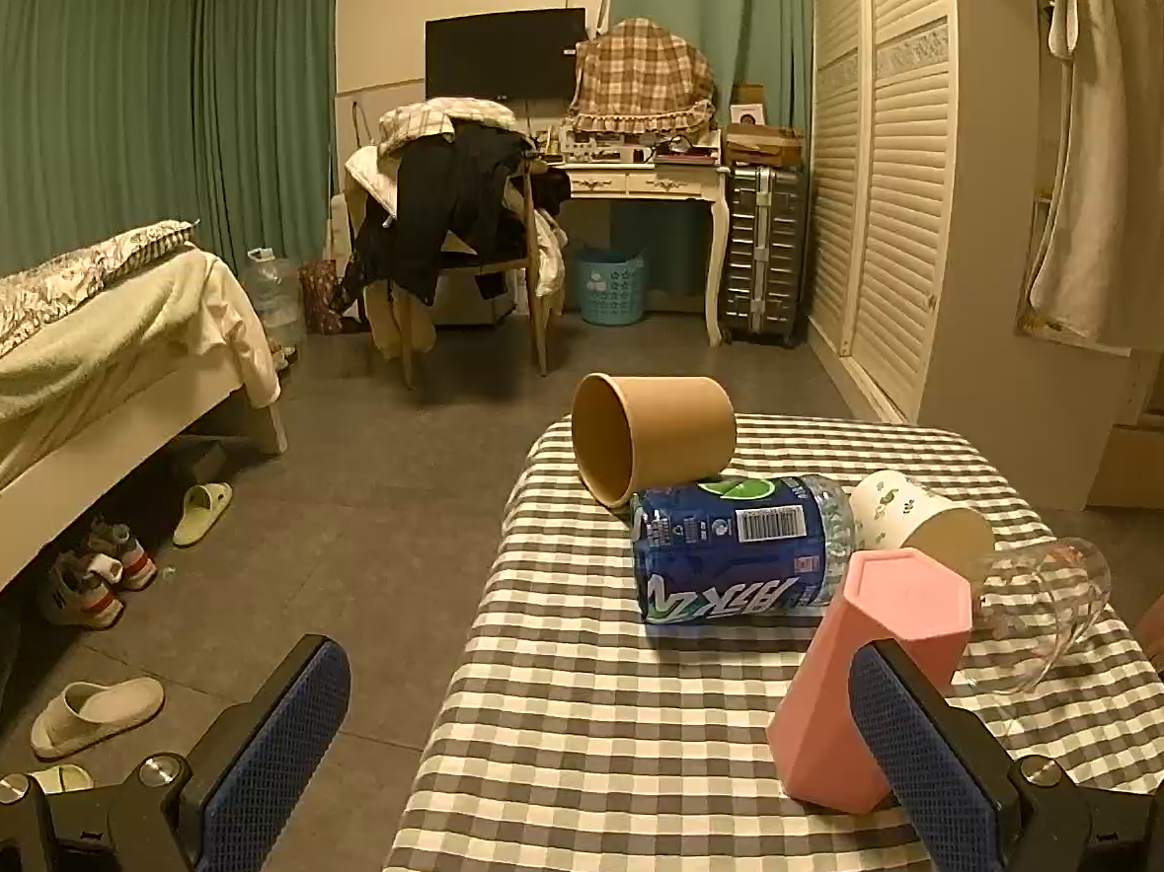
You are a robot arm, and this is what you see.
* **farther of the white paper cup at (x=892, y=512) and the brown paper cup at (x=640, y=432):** brown paper cup
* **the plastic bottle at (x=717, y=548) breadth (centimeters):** 7.1
